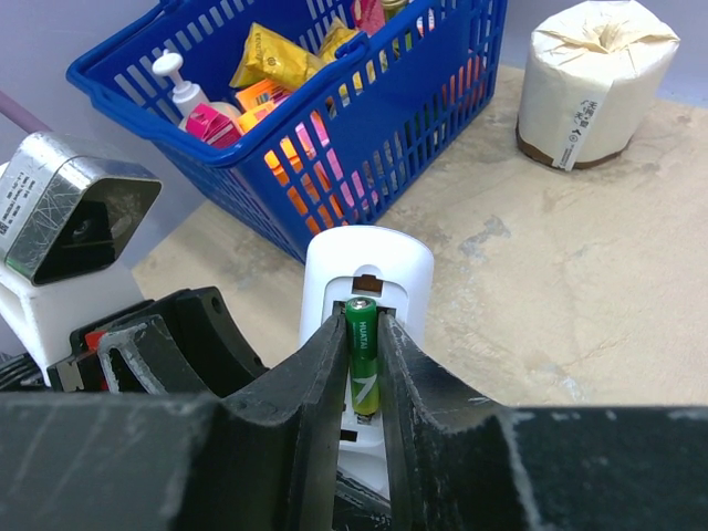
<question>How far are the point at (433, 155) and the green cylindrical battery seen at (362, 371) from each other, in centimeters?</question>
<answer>40.2 centimeters</answer>
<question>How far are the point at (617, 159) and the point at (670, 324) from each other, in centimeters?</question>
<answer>19.2 centimeters</answer>
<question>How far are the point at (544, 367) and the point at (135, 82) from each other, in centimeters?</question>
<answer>49.2 centimeters</answer>
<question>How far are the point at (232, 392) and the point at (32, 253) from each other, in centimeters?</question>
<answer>8.9 centimeters</answer>
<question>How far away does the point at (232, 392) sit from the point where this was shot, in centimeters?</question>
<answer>18.0 centimeters</answer>
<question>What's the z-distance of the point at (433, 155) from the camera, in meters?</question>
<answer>0.503 meters</answer>
